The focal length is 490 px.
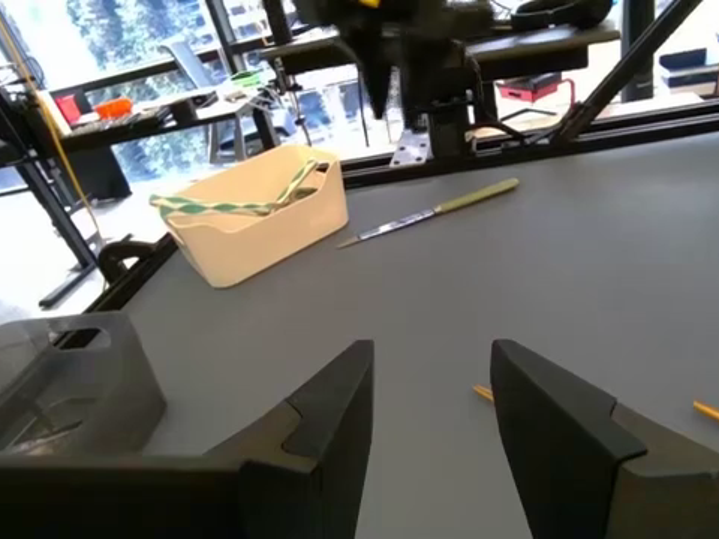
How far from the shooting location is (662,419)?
0.26 meters

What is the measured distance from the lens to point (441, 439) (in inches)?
11.49

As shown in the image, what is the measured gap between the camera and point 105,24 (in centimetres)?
311.7

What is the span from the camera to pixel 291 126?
2573mm

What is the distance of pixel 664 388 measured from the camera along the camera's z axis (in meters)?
0.28

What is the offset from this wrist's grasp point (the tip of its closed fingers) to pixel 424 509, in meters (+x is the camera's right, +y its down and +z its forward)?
(0.019, 0.109, 0.148)

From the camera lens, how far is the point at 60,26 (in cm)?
314.4

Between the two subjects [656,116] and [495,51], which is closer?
[656,116]

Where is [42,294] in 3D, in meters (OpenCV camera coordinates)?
(-1.773, 0.139, 2.799)

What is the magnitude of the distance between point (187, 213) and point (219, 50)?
3.09 metres

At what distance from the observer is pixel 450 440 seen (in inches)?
11.42

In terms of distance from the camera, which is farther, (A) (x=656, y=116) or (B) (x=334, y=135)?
(B) (x=334, y=135)

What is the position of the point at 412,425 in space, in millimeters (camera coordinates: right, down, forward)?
(34, 100, 306)

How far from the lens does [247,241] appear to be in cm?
50.6

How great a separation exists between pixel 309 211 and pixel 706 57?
11.176 feet

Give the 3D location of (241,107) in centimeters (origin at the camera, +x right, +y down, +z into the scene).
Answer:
(-49.5, -68.9, 208.9)

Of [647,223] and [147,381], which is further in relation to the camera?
[647,223]

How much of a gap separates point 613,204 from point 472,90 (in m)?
0.23

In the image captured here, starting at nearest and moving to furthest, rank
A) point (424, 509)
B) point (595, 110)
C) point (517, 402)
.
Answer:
point (517, 402)
point (424, 509)
point (595, 110)

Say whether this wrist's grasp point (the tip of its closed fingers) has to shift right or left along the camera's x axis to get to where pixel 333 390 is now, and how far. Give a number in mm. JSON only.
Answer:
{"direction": "left", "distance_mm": 20}

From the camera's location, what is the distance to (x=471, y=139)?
629mm

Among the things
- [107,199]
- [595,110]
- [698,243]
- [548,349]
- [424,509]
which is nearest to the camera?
[424,509]

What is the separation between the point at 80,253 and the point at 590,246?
3055 mm

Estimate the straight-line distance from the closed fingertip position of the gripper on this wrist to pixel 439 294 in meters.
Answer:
0.31

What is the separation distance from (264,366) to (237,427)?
0.203 ft

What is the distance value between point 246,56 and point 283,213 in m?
3.10

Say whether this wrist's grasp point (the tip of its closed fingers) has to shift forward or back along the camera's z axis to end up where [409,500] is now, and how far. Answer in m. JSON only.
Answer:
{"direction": "forward", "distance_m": 0.155}
